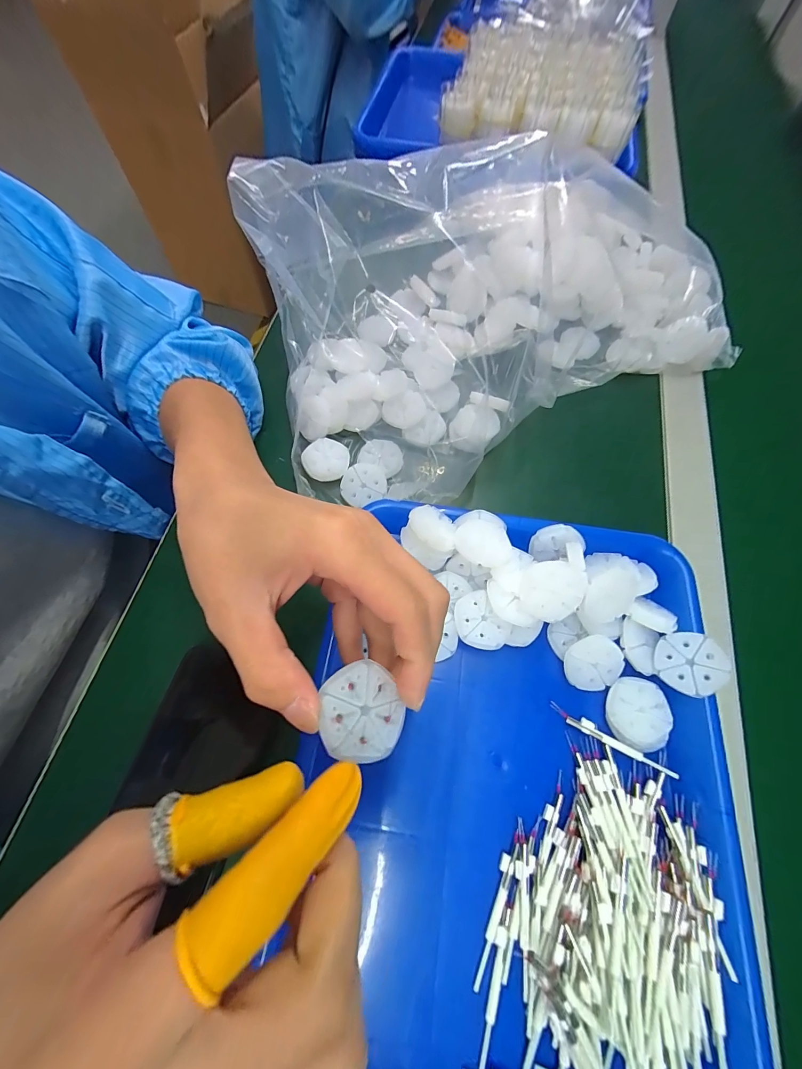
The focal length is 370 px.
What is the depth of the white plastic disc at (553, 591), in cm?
23.7
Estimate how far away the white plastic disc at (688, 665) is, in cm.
23.8
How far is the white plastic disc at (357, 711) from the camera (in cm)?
16.0
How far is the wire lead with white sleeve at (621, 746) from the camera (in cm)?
24.1
